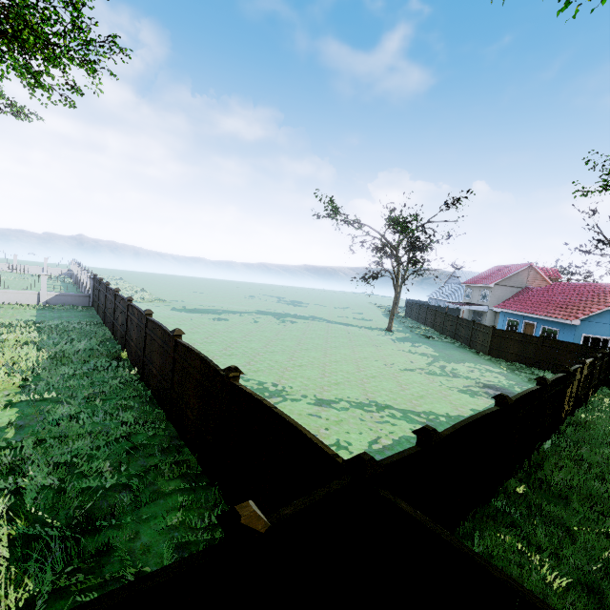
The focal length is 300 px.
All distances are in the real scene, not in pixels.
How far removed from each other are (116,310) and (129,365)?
15.3 ft

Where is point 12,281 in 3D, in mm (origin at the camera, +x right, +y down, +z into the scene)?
(-30186, -2413, 31516)

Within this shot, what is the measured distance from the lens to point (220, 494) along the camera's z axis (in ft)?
19.5

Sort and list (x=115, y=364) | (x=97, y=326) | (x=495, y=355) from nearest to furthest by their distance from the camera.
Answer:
(x=115, y=364), (x=97, y=326), (x=495, y=355)

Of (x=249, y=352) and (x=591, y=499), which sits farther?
(x=249, y=352)

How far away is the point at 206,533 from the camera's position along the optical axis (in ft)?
16.4

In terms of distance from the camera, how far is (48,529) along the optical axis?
4.42 metres

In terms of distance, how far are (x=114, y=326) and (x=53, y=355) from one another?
3496 mm

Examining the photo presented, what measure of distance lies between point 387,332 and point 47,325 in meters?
26.7

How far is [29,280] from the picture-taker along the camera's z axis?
1341 inches

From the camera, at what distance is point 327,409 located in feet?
34.6

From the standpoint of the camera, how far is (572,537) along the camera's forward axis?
589cm

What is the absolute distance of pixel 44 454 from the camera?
651 centimetres

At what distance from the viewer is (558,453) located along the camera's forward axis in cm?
953

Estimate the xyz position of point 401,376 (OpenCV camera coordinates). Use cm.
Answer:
(498, 366, 1570)

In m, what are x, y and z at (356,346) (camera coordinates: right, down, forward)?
(3.66, 2.92, 21.50)

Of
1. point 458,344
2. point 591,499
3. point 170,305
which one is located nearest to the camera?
point 591,499

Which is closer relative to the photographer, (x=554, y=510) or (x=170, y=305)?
(x=554, y=510)

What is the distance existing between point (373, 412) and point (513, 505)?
4.76 meters

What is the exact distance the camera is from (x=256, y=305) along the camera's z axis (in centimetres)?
4031

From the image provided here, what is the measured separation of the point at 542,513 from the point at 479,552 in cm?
250

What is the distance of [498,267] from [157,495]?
1976 inches

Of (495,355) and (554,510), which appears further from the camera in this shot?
(495,355)
